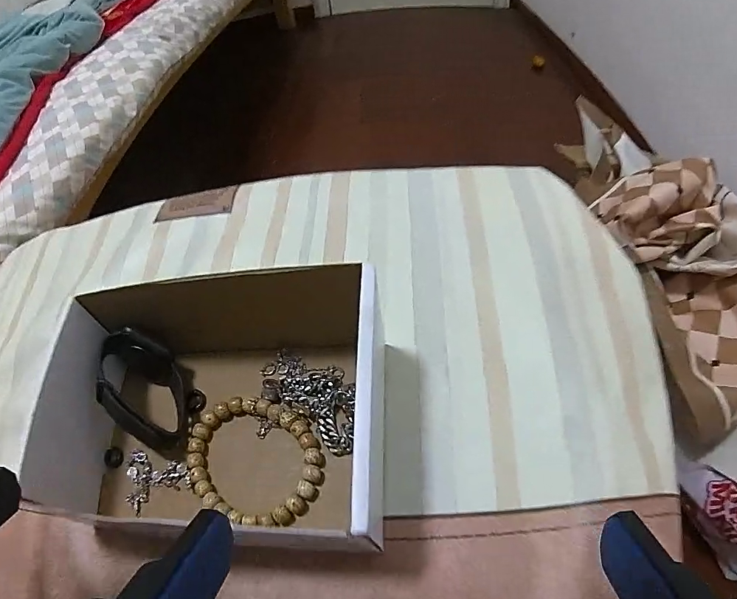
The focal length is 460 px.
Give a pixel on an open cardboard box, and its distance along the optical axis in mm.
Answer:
(51, 395), 195 mm

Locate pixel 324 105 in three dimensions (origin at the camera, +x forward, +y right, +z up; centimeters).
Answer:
(130.0, -14.4, 59.8)

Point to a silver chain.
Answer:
(324, 402)

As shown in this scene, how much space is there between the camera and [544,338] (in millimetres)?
246

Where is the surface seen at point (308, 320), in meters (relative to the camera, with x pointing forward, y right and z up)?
(0.239, -0.032, -0.011)

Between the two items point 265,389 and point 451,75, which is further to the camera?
point 451,75

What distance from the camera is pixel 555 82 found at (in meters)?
1.315

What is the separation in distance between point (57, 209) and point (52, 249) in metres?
0.157

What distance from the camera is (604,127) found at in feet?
2.383

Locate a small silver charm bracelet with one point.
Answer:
[154, 476]

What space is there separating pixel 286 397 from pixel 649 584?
20.1 cm

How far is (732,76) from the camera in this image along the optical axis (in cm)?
58.1

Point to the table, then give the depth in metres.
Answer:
[516,343], 0.247 metres

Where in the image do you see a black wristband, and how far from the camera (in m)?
(139,395), 0.256 m

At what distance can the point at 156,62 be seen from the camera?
693 mm

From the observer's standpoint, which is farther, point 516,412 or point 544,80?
point 544,80

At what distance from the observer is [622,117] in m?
1.068

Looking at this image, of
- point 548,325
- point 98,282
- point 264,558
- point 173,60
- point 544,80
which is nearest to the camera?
point 264,558

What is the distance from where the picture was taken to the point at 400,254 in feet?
0.973

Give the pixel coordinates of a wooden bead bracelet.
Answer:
[302, 476]

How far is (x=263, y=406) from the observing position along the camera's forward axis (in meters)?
0.235

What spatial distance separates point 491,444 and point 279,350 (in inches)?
5.12

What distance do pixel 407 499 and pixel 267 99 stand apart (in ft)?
4.747
